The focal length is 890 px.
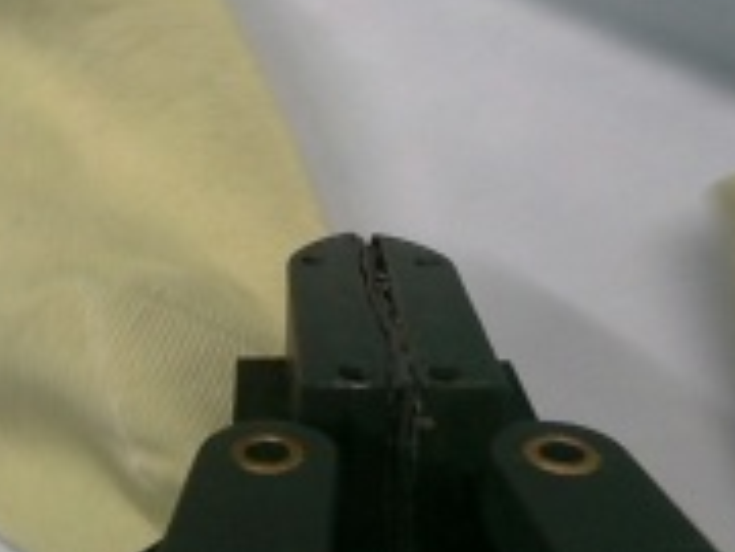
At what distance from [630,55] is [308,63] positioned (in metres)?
0.05

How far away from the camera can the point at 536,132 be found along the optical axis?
135 millimetres

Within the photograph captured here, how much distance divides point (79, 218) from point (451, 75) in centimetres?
6.3

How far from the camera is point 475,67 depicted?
0.14 m

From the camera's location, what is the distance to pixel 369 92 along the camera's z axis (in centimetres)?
14.4

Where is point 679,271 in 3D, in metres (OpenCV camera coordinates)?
(0.041, -0.001, 0.121)

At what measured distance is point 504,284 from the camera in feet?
0.40

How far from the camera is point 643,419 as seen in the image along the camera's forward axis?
4.38 inches

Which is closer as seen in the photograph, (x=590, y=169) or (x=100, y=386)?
(x=100, y=386)

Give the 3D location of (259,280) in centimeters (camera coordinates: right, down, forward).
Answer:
(-1.4, 0.0, 11.1)

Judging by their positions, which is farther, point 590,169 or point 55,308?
point 590,169

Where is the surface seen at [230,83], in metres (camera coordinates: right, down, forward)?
(-0.021, -0.029, 0.133)

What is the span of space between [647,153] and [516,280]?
2.8cm

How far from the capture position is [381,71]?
0.15m

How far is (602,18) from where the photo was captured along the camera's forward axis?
0.477 ft

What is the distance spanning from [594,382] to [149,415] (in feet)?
0.18

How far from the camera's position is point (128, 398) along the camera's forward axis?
0.10 metres

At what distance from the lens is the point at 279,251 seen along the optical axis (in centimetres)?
11.4

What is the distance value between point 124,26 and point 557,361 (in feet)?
0.28

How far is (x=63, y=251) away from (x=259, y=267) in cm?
2.7

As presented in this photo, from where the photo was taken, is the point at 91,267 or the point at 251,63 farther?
the point at 251,63
